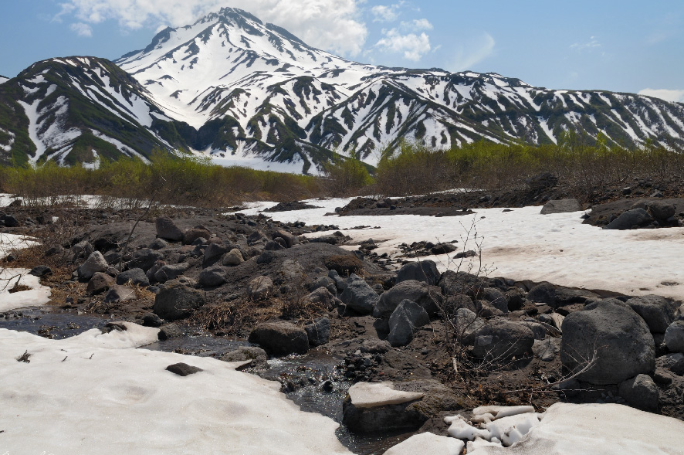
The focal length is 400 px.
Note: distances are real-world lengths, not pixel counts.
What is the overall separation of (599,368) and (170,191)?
28.9 meters

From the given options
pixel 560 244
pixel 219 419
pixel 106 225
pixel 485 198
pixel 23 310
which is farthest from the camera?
pixel 485 198

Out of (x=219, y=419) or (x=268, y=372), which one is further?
(x=268, y=372)

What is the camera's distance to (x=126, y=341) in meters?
5.67

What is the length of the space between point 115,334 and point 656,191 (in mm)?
16516

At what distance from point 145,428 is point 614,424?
350 cm

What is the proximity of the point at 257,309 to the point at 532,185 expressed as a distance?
1727 centimetres

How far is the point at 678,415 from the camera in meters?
3.32

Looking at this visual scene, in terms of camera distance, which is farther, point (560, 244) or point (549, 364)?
point (560, 244)

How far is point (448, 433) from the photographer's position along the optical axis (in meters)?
3.31

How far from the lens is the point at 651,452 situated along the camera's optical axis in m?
2.73

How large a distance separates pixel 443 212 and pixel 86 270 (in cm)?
1401

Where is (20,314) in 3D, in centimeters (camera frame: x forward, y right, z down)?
(696, -562, 152)

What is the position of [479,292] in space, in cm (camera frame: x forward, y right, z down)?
(657, 220, 104)

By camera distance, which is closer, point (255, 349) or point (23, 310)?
point (255, 349)

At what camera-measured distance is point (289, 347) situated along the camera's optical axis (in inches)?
220

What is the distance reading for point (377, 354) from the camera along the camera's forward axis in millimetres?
5077

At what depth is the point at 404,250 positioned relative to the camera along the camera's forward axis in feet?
38.3

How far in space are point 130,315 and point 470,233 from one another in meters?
9.45

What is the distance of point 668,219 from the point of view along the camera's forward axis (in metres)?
10.1

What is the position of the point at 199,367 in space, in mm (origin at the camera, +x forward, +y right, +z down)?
(4549, -1606, 1571)

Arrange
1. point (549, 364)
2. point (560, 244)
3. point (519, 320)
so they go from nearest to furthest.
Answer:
point (549, 364), point (519, 320), point (560, 244)

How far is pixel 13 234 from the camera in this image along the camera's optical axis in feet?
42.8
